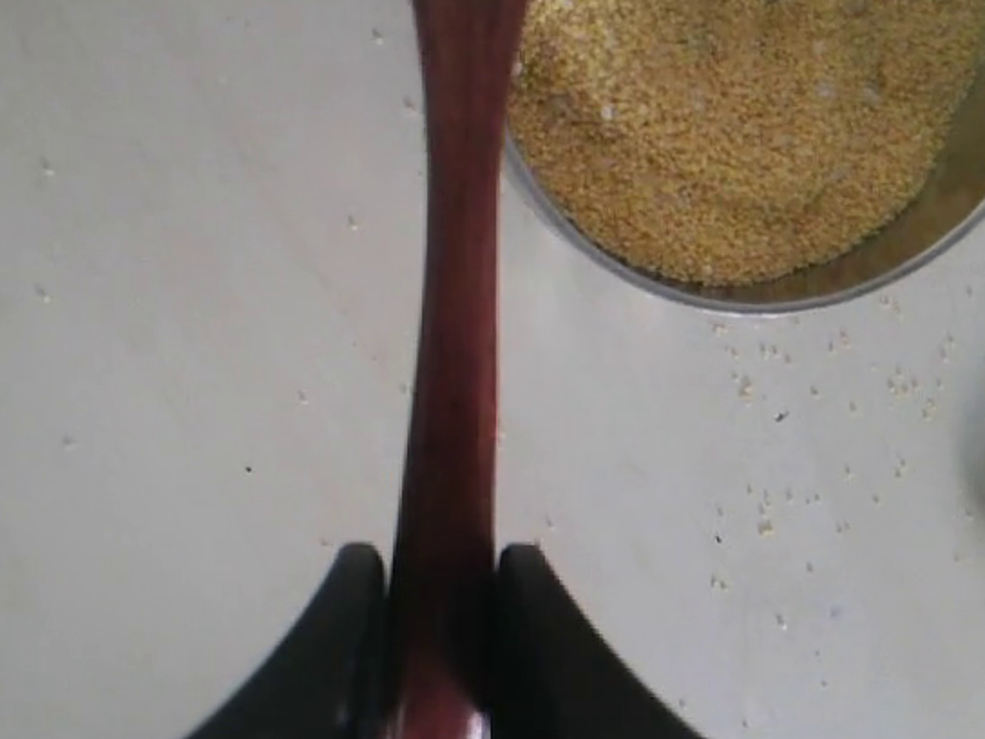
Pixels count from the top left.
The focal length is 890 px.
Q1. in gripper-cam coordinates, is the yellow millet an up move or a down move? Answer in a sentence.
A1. In the gripper's camera frame, the direction toward the yellow millet is up.

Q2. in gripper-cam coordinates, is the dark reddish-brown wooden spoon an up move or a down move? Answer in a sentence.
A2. In the gripper's camera frame, the direction toward the dark reddish-brown wooden spoon is up.

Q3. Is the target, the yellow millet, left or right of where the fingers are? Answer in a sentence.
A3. To reach the yellow millet, the hand has to go right.

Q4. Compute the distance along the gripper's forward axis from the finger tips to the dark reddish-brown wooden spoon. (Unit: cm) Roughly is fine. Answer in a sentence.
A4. Along the gripper's pointing direction, the dark reddish-brown wooden spoon lies ahead of the fingertips by 1 centimetre.

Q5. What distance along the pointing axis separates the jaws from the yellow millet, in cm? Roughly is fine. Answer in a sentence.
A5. Looking down the gripper's axis, the fingertips are behind the yellow millet by 11 centimetres.

